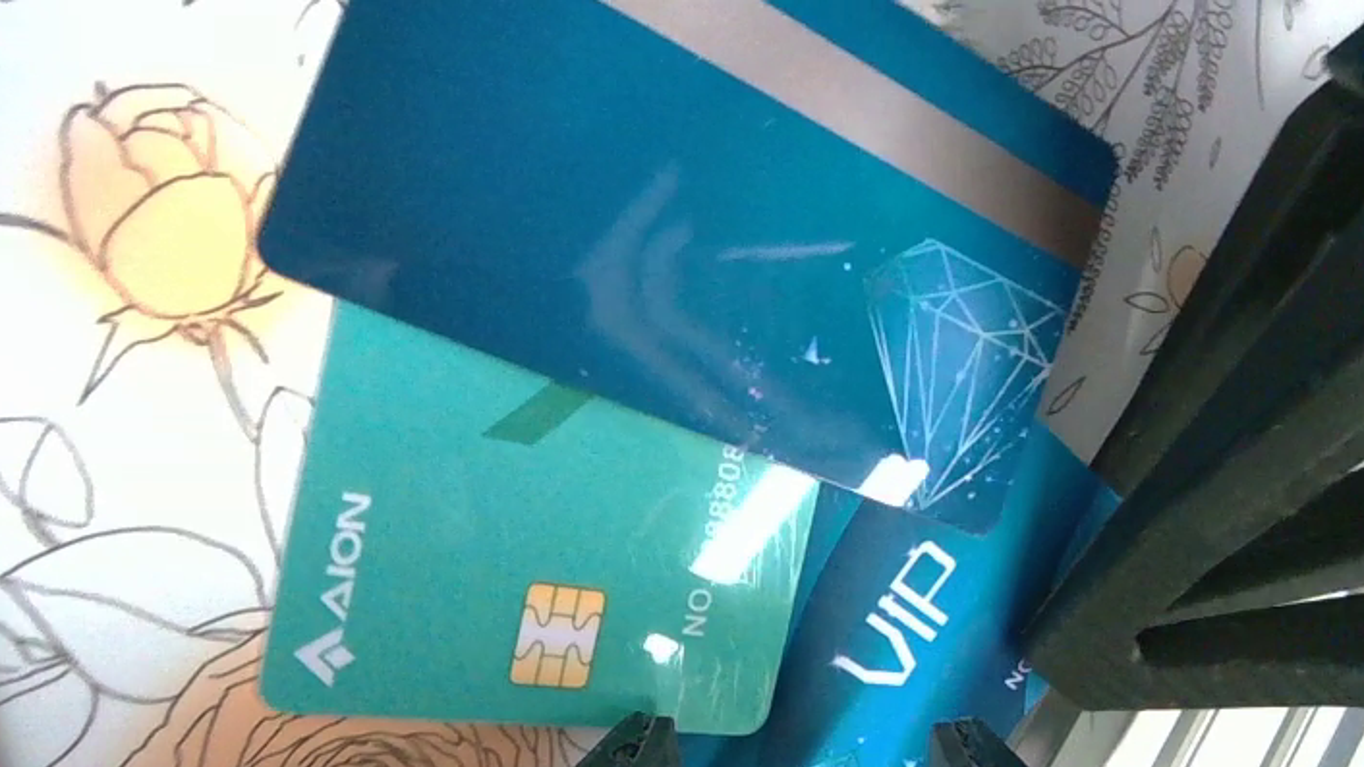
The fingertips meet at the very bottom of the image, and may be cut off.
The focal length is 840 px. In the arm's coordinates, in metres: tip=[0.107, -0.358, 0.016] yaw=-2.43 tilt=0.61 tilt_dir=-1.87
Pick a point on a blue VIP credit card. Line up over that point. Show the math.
Blue VIP credit card: pixel (733, 207)
Where the gripper would land: (762, 728)
Offset right in the image ≈ -0.005 m
Offset up in the image ≈ 0.062 m
Image right, in the arm's axes = (cos(yaw), sin(yaw)) = (cos(-2.43), sin(-2.43)) = (-0.757, -0.653)
Image up, in the arm's axes = (-sin(yaw), cos(yaw)) = (0.653, -0.757)
Move = offset right × image right + offset up × image up = -0.005 × (-0.757, -0.653) + 0.062 × (0.653, -0.757) = (0.044, -0.044) m
New position = tip + move = (0.107, -0.358) + (0.044, -0.044) = (0.151, -0.402) m
Length of the move = √(0.044² + (-0.044)²) = 0.062 m
Lined up before the move (within 0.02 m)? 0.062 ≥ 0.02, so no
